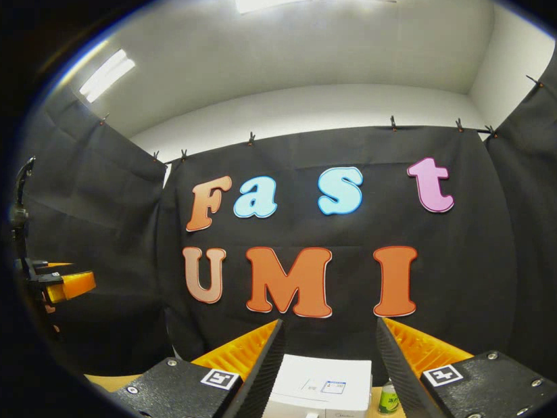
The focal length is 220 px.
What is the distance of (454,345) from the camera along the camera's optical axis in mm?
426

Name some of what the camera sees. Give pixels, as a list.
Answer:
- microwave [321,400]
- green can [390,400]

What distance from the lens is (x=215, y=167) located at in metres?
1.120

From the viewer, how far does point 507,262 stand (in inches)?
17.11

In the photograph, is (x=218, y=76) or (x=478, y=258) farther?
(x=218, y=76)

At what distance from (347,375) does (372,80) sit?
2475 mm

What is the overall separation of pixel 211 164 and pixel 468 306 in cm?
141.8

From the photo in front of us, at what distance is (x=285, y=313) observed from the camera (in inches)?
28.89

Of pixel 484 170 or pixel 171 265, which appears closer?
pixel 484 170

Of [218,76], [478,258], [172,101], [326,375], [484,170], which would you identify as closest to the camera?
[326,375]

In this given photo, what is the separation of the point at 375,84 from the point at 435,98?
2.042 feet

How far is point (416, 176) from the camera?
2.360 feet

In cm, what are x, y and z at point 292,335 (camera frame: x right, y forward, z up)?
(2.6, 69.2, -54.5)

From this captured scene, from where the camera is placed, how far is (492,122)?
0.997 meters

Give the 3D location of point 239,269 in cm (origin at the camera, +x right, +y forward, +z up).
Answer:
(-17.1, 85.8, -27.9)

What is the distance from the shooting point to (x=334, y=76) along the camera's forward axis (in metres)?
1.732

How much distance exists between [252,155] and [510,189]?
123.8 cm

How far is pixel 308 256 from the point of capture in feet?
2.544
